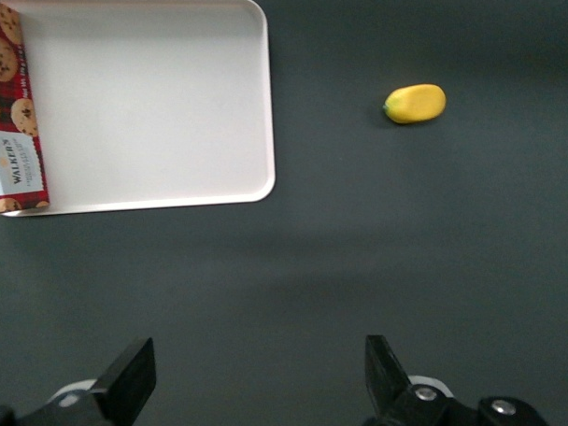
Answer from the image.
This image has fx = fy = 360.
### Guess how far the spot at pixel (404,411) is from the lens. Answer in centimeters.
9.5

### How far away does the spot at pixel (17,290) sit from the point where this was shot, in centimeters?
49.0

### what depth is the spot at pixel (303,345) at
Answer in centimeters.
55.7

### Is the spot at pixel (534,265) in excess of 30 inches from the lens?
no

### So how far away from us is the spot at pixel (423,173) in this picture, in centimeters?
54.4

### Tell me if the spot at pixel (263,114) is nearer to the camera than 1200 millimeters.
yes

